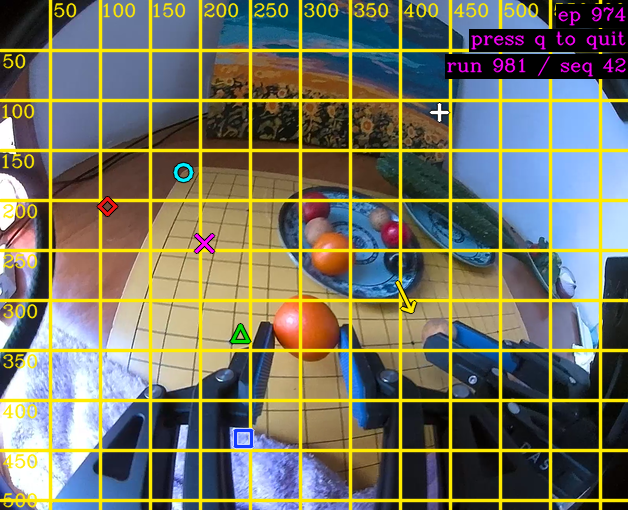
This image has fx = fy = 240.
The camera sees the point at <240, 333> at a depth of fifteen centimetres.
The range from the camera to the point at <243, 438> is eleven centimetres.
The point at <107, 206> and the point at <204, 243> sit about fifteen centimetres from each other.
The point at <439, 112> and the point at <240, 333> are fifty-five centimetres apart.
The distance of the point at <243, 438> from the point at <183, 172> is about twenty-eight centimetres.
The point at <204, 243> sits nineteen centimetres from the camera.
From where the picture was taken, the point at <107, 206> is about twenty centimetres away.
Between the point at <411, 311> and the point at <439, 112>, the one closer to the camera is the point at <411, 311>.
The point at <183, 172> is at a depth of twenty-five centimetres.
